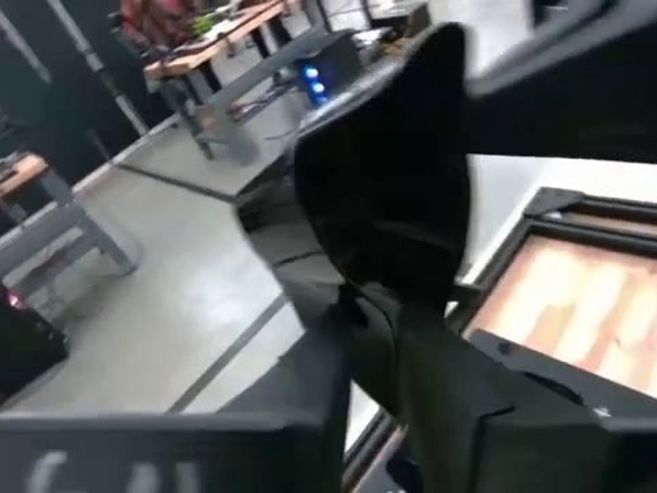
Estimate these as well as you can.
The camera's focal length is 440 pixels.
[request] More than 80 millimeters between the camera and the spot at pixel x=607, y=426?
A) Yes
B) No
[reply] B
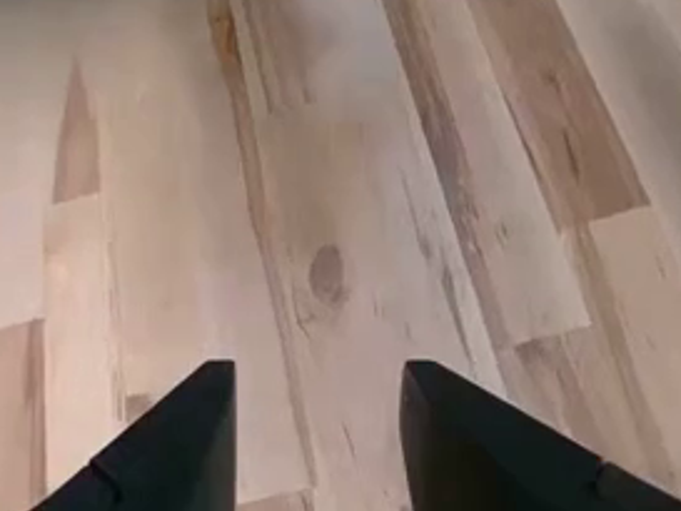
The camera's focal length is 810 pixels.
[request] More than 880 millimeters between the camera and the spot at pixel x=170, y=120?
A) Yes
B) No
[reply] B
